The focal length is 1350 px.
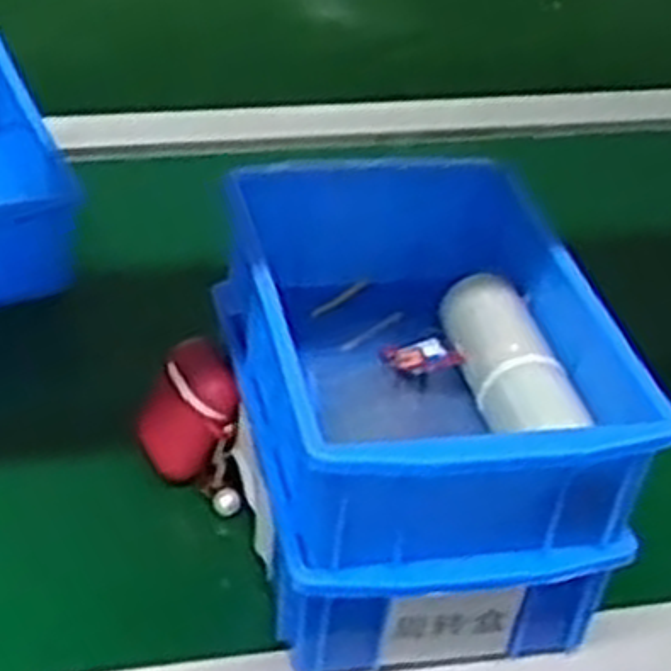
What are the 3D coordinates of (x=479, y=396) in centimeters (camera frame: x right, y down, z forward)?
(6.0, 2.6, 56.8)

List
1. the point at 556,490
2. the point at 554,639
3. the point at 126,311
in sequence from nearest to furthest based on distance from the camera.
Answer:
1. the point at 556,490
2. the point at 554,639
3. the point at 126,311

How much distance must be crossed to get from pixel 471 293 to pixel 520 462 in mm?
143

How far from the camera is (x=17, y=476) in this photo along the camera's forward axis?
2.183 feet

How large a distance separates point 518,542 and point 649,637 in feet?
0.289

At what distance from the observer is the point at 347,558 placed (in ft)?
1.604

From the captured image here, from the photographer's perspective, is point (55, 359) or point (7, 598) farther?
point (55, 359)

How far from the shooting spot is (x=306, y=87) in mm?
1336

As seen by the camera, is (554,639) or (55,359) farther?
(55,359)

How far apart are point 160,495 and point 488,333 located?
0.175 m

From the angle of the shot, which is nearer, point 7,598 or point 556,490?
point 556,490

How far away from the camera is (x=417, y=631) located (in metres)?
0.525

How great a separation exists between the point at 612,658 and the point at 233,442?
0.623 ft

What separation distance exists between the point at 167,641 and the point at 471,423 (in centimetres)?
19.3

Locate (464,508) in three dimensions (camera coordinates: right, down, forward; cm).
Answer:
(4.9, 6.6, 51.1)

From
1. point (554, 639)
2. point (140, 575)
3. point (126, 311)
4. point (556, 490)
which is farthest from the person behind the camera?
point (126, 311)

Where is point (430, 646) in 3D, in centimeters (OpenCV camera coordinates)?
(3.7, 12.3, 52.8)

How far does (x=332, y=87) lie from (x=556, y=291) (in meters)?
0.759

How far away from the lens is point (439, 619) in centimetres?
52.6

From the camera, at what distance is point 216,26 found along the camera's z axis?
1371 mm

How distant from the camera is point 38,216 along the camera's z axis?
708 millimetres

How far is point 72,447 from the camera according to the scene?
0.843 meters

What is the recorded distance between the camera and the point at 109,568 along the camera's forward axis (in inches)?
25.81
